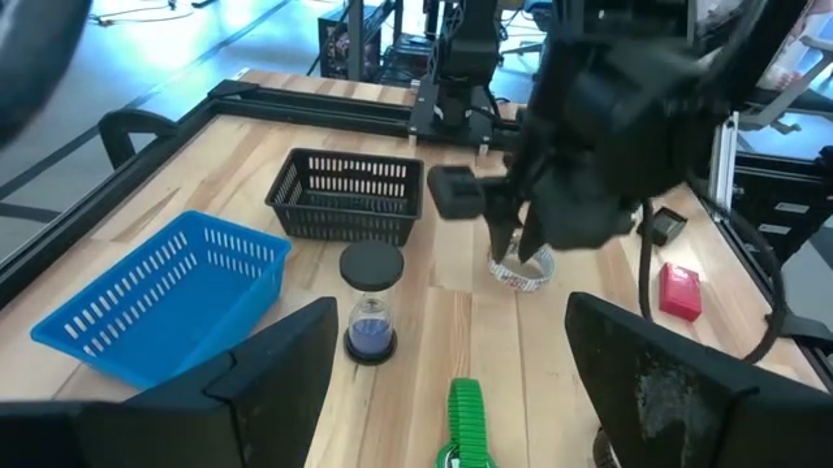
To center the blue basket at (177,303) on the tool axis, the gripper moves 0.226 meters to the left and 0.126 meters down.
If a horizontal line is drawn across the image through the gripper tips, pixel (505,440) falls below it.
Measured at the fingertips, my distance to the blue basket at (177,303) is 0.348 meters.
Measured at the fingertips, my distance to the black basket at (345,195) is 0.420 meters.
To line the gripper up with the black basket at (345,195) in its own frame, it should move 0.101 meters to the left and 0.071 meters down.
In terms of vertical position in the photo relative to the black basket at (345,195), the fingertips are further down.
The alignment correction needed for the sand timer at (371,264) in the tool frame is 0.045 meters to the left and 0.064 meters down.
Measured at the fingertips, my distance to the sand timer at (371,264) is 0.194 meters.
